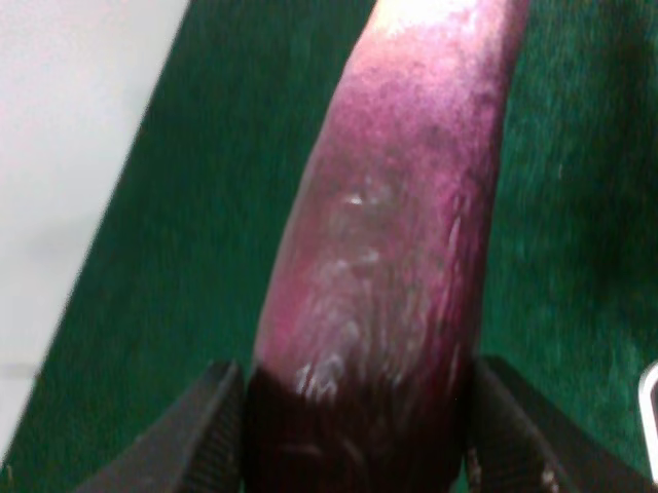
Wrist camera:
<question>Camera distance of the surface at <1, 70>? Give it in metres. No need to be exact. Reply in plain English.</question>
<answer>The distance from the camera to the surface at <1, 70> is 0.41 m.</answer>
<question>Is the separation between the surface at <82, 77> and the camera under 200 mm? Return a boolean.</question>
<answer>False</answer>
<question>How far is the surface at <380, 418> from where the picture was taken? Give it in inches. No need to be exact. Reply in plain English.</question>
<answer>Relative to the camera, the surface at <380, 418> sits at a depth of 4 in.</answer>
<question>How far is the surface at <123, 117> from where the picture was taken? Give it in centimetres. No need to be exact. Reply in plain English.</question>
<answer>Seen from the camera, the surface at <123, 117> lies at a depth of 44 cm.</answer>
